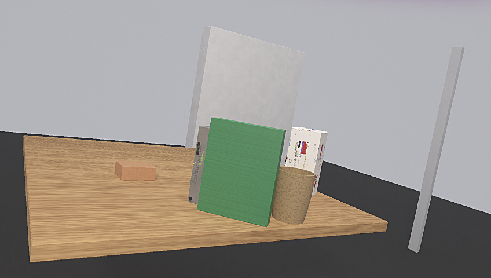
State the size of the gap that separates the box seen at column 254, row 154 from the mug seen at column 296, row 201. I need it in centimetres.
About 2.7 centimeters.

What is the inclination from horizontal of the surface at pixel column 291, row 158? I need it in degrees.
About 90 deg.

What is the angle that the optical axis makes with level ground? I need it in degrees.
About 6 deg.

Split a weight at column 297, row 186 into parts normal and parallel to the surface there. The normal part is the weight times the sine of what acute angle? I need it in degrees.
About 1 deg.

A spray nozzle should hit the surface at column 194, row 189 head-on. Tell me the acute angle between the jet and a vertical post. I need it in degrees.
About 90 deg.

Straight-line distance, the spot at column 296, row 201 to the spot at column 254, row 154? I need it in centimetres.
About 15.2 centimeters.

